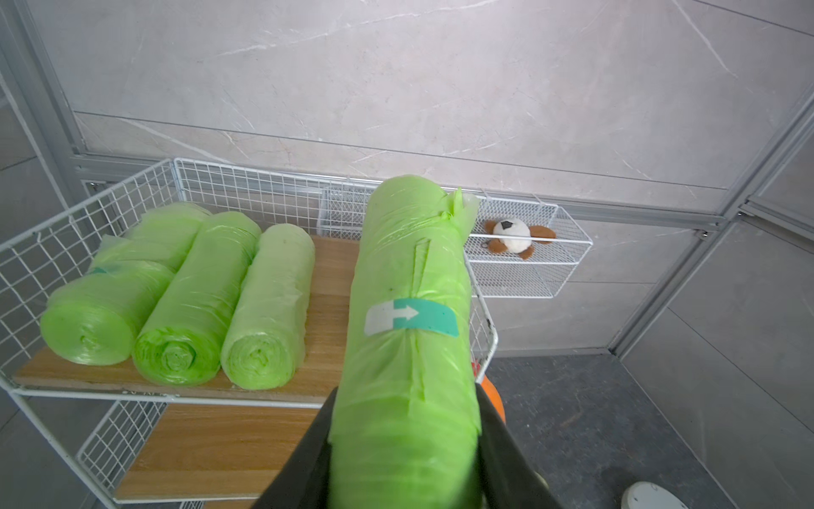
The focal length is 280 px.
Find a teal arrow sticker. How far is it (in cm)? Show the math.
Pixel: (411, 318)
Edges: (365, 316), (456, 318)
Size in pixels = sqrt((456 - 365)^2 + (318 - 316)^2) = 91 px
Actual size ≈ 2.8 cm
Distance = focal length * actual size / size in pixels = 280 * 2.8 / 91 = 8.6 cm
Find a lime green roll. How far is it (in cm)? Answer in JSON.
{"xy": [409, 272], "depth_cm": 9.5}
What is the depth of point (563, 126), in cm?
48.5
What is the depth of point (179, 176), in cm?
31.3
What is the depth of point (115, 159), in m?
0.40
